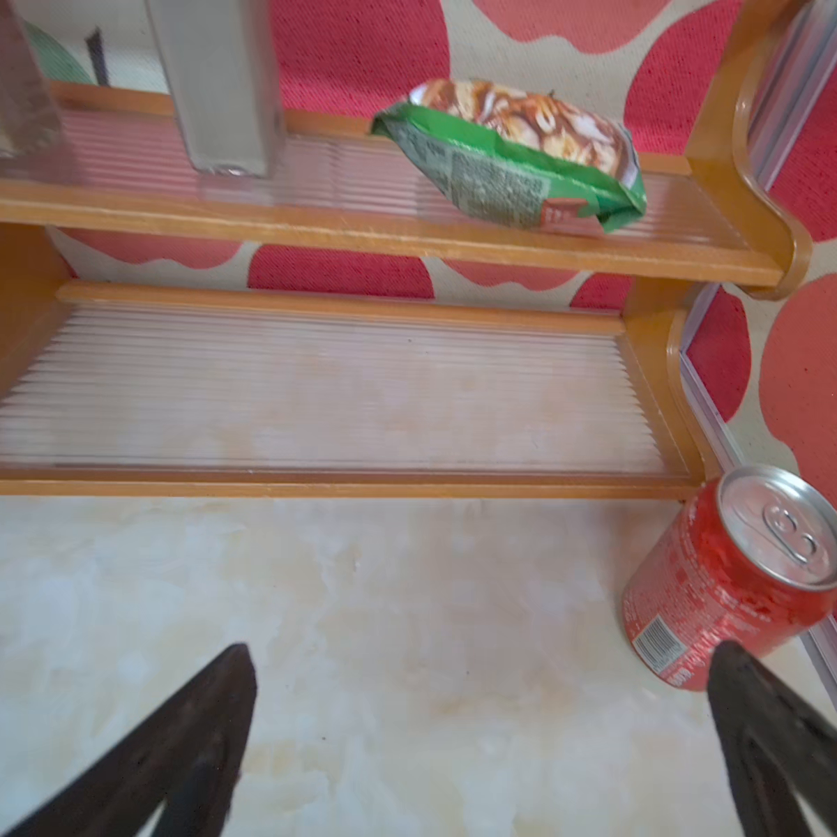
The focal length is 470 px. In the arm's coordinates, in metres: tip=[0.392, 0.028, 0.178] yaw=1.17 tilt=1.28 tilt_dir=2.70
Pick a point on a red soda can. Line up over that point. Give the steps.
Red soda can: at (724, 579)
Where the gripper would land: (428, 821)
Gap right in the picture ~ 0.113 m
Gap up in the picture ~ 0.064 m
Picture right, in the arm's axes = (cos(yaw), sin(yaw)) = (cos(1.17), sin(1.17)) = (0.390, 0.921)
Picture up, in the arm's axes = (-sin(yaw), cos(yaw)) = (-0.921, 0.390)
Move = gap right * picture right + gap up * picture up = 0.113 * (0.390, 0.921) + 0.064 * (-0.921, 0.390) = (-0.015, 0.129) m
Goal = tip + move = (0.392, 0.028) + (-0.015, 0.129) = (0.377, 0.157) m
Distance to move = sqrt((-0.015)**2 + 0.129**2) = 0.130 m
Lined up to begin with (within 0.02 m)? 0.130 >= 0.02, so no
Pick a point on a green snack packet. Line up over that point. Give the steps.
Green snack packet: at (515, 168)
Where the gripper would land: (428, 821)
Gap right in the picture ~ 0.011 m
Gap up in the picture ~ 0.176 m
Picture right, in the arm's axes = (cos(yaw), sin(yaw)) = (cos(1.17), sin(1.17)) = (0.390, 0.921)
Picture up, in the arm's axes = (-sin(yaw), cos(yaw)) = (-0.921, 0.390)
Move = gap right * picture right + gap up * picture up = 0.011 * (0.390, 0.921) + 0.176 * (-0.921, 0.390) = (-0.158, 0.079) m
Goal = tip + move = (0.392, 0.028) + (-0.158, 0.079) = (0.234, 0.107) m
Distance to move = sqrt((-0.158)**2 + 0.079**2) = 0.177 m
Lined up to begin with (within 0.02 m)? 0.177 >= 0.02, so no
